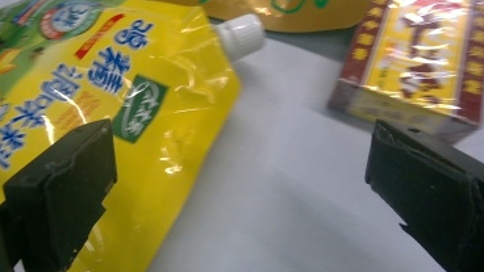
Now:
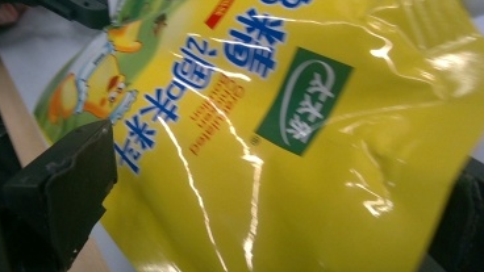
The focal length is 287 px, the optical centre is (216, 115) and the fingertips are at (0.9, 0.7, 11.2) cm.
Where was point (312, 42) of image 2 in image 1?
[147, 71]
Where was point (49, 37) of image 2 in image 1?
out of view
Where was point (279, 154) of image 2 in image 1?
[120, 140]
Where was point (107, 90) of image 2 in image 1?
out of view
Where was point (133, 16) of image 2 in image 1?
[11, 43]
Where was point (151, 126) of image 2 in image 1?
[22, 131]
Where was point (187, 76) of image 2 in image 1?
[55, 92]
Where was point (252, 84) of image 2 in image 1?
[106, 98]
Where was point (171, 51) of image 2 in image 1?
[43, 74]
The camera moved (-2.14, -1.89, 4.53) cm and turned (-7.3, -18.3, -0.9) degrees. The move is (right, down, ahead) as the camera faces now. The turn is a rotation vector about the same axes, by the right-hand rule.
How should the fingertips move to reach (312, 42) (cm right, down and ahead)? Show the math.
In image 1: (147, 71)
Lens distortion: small
With the camera's turn undone = (147, 71) rotated by (7.3, 18.3, 0.9) degrees = (241, 34)
Shift in x = 241 - 312 = -71 px
Pixels from centre = 241 - 216 = 25 px
Depth = (focal length * move right - pixels from centre * move ahead) / shift = (287 * (-2.14) - 25 * 4.53) / (-71) = (-614.18 - 113.25) / (-71) = -727.43 / (-71) = 10.2 cm
Right of the camera = (x - centre x) * depth / focal length = (312 - 216) * 10.2 / 287 = 3.4 cm
Down from the camera = (y - centre y) * depth / focal length = (42 - 115) * 10.2 / 287 = -2.6 cm
From the fingertips = (right, down, depth) - fingertips = (3.4, -2.6, 10.2) - (0.9, 0.7, 11.2) = (2.5, -3.3, -1.0) cm
Between the fingers? no
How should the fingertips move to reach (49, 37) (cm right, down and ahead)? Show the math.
In image 1: out of view, so can't triangulate
Depth by eye ~ 21.5 cm
Right of the camera = (x - centre x) * depth / focal length = (49 - 216) * 21.5 / 287 = -12.5 cm
Down from the camera = (y - centre y) * depth / focal length = (37 - 115) * 21.5 / 287 = -5.8 cm
From the fingertips = (right, down, depth) - fingertips = (-12.5, -5.8, 21.5) - (0.9, 0.7, 11.2) = (-13.4, -6.5, 10.3) cm
Between the fingers? no
